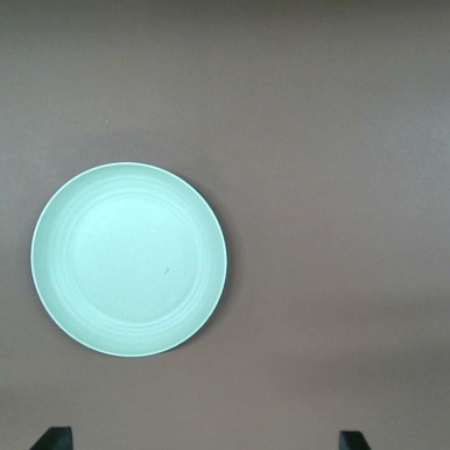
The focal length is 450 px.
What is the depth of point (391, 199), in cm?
54.4
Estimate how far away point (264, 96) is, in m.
0.528
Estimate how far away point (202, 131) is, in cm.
53.2
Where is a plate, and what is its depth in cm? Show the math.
Pixel: (128, 246)
Edges: (59, 190), (198, 329)
Span in pixels = sqrt((198 - 59)**2 + (329 - 190)**2) = 197 px
Physical span ~ 22.8 cm
Distance from the camera = focal length * physical span / span in pixels = 450 * 22.8 / 197 = 52.1 cm
